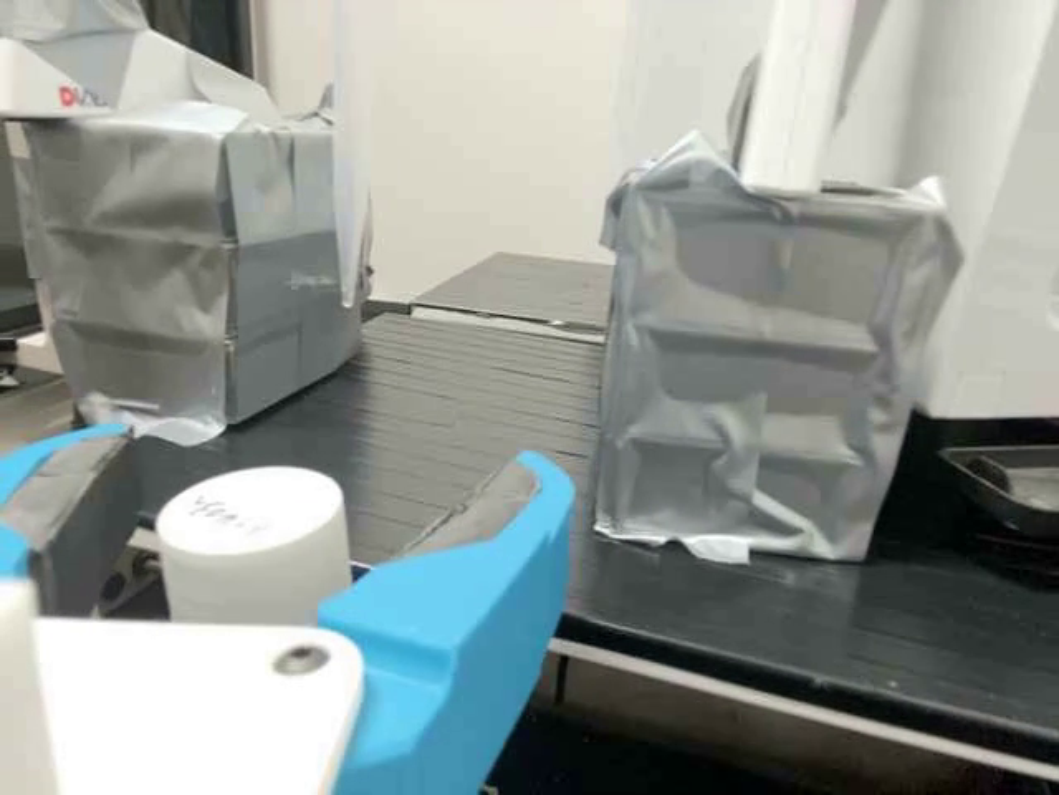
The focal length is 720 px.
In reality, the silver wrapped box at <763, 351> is 88 mm wide.
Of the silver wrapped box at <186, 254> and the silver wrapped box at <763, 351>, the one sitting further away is the silver wrapped box at <186, 254>.
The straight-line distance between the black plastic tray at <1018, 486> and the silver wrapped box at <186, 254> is 290 mm.
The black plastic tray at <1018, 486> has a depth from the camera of 225 mm.
